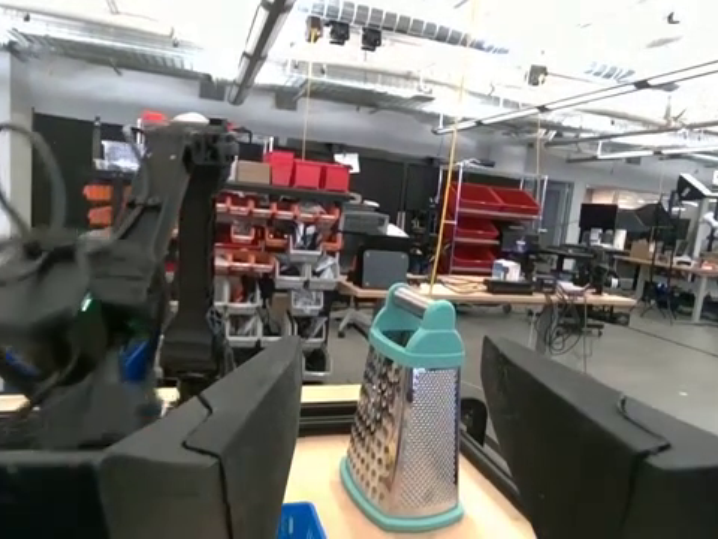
how far between point [123, 169] and point [344, 369]
Measure in m. No need to be exact. Tell me briefly. Answer: The direct distance between point [123, 169] and point [344, 369] works out to 1.8 meters.
What depth does the camera see point [123, 169] at (m)? No need to be exact. Tell me briefly. Answer: Measured from the camera, point [123, 169] is 2.5 meters away.
What is the distance between point [380, 86] and point [371, 128], measured point to point (m)? No need to be exact. Tell me briefly. Answer: From point [380, 86] to point [371, 128] it is 0.5 meters.
Which is at a greater distance from the camera, point [247, 378] or point [371, 128]? Tell me briefly. Answer: Out of point [247, 378] and point [371, 128], the one further from the camera is point [371, 128].
So how far away from us is point [344, 369] in this picture (m)? No need to be exact. Tell me briefly. Answer: The distance from the camera to point [344, 369] is 3.3 meters.
